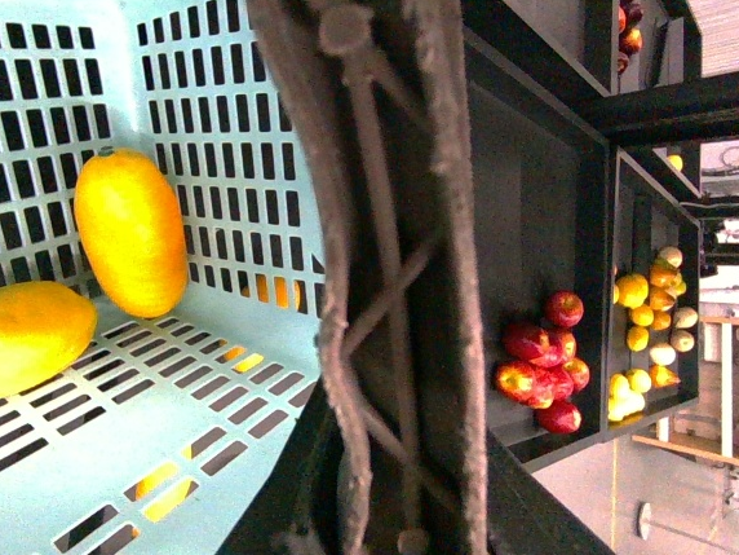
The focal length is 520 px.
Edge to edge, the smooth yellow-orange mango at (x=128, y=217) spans 6 cm.
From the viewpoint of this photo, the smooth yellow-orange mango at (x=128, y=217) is 27 cm away.
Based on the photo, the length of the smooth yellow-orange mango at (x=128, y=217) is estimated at 10 cm.
